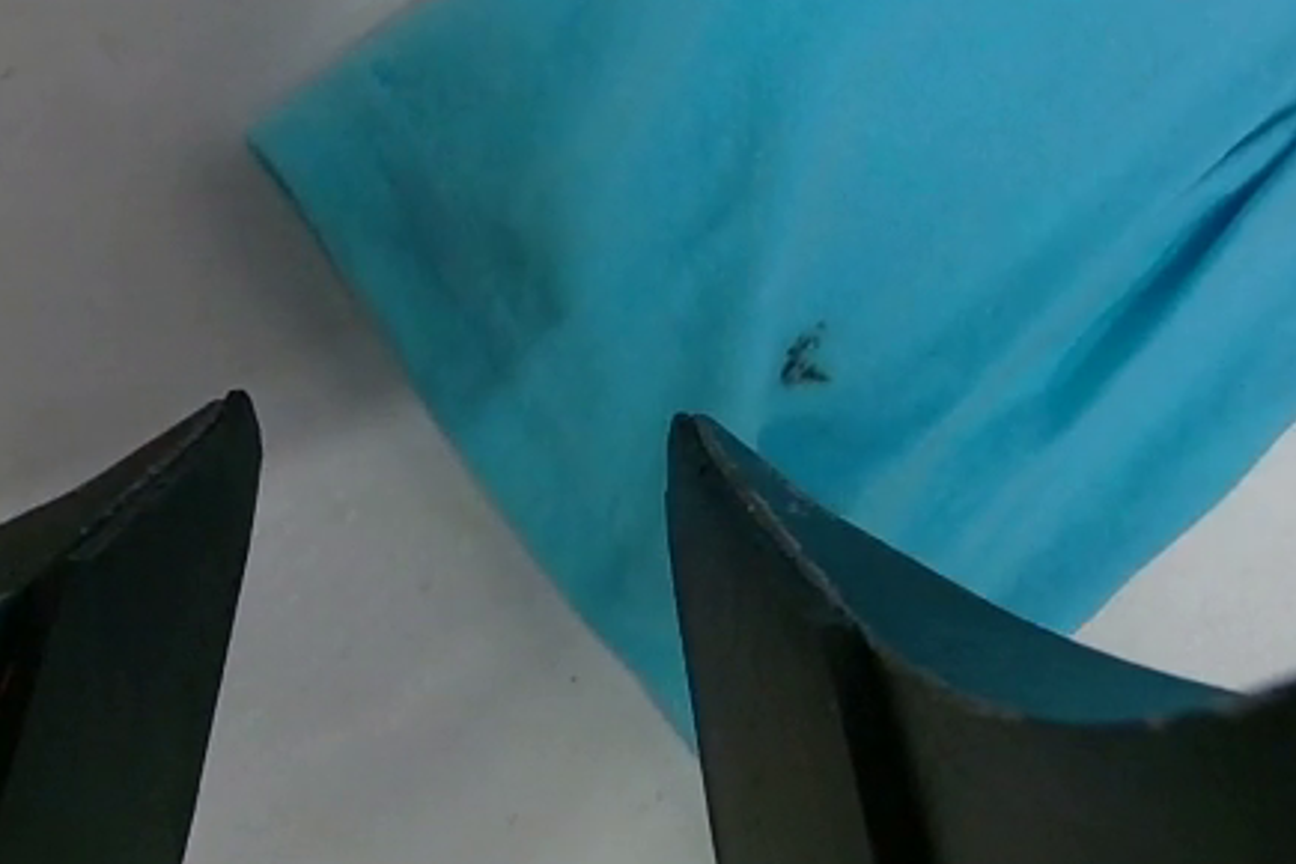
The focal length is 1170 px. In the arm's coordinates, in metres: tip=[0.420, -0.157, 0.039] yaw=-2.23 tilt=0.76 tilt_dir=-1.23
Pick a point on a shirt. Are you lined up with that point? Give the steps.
Shirt: at (957, 81)
Spot straight below the gripper: (392, 380)
Gap right in the image: about 0.103 m
Gap up in the image: about 0.040 m
Image right, in the arm's axes = (cos(yaw), sin(yaw)) = (cos(-2.23), sin(-2.23)) = (-0.612, -0.790)
Image up, in the arm's axes = (-sin(yaw), cos(yaw)) = (0.790, -0.612)
Move = gap right * image right + gap up * image up = 0.103 * (-0.612, -0.790) + 0.040 * (0.790, -0.612) = (-0.031, -0.106) m
New position = tip + move = (0.420, -0.157) + (-0.031, -0.106) = (0.389, -0.263) m
Length of the move = sqrt((-0.031)^2 + (-0.106)^2) = 0.110 m
Lined up (within 0.02 m)? 0.110 >= 0.02, so no
